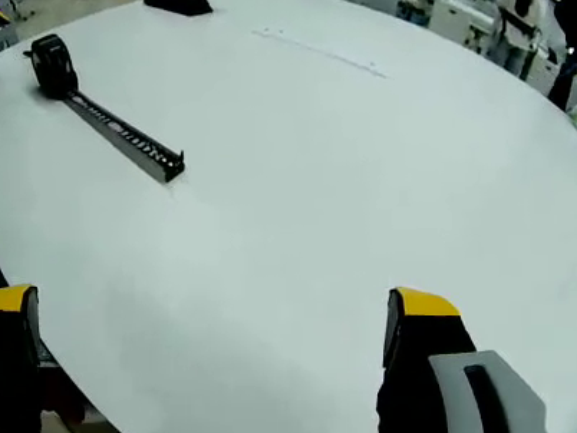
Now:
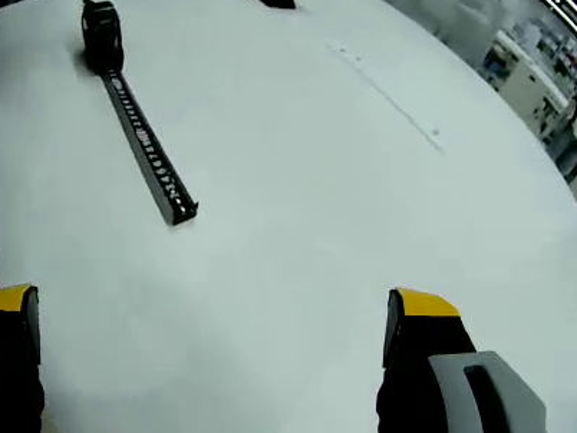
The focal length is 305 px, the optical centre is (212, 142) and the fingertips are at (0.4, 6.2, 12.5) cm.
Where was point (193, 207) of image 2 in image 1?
[180, 159]
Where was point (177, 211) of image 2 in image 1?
[166, 167]
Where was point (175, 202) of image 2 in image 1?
[162, 162]
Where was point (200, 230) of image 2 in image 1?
[191, 182]
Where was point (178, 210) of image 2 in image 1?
[167, 166]
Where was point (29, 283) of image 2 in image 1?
[29, 283]
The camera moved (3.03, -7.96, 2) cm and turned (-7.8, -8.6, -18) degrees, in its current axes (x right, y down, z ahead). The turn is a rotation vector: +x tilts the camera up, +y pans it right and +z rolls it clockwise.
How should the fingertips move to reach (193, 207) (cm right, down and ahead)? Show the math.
Match in image 1: (180, 159)
Lens distortion: small
Corrected for the turn = (180, 159) rotated by (7.8, 8.6, 18) degrees = (228, 114)
Parallax in y = 114 - 207 = -93 px
Pixels from centre = 114 - 142 = -28 px
Depth = (focal length * move down - pixels from centre * move ahead) / parallax = (305 * (-7.96) - (-28) * 2) / (-93) = (-2427.8 - (-56)) / (-93) = -2371.8 / (-93) = 25.5 cm
Right of the camera ~ -1.6 cm
Down from the camera ~ 5.6 cm
Offset = (right, down, depth) - fingertips = (-1.6, 5.6, 25.5) - (0.4, 6.2, 12.5) = (-2.0, -0.6, 13.0) cm
Is that point where the fingertips would close? no
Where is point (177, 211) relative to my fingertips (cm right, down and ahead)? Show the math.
Match in image 1: (166, 167)
Lens distortion: small
Corrected for the turn = (166, 167) rotated by (7.8, 8.6, 18) degrees = (212, 118)
Parallax in y = 118 - 211 = -93 px
Pixels from centre = 118 - 142 = -24 px
Depth = (focal length * move down - pixels from centre * move ahead) / parallax = (305 * (-7.96) - (-24) * 2) / (-93) = (-2427.8 - (-48)) / (-93) = -2379.8 / (-93) = 25.6 cm
Right of the camera = (x - centre x) * depth / focal length = (177 - 212) * 25.6 / 305 = -2.9 cm
Down from the camera = (y - centre y) * depth / focal length = (211 - 142) * 25.6 / 305 = 5.8 cm
Offset = (right, down, depth) - fingertips = (-2.9, 5.8, 25.6) - (0.4, 6.2, 12.5) = (-3.3, -0.4, 13.1) cm
Is that point where the fingertips would close? no
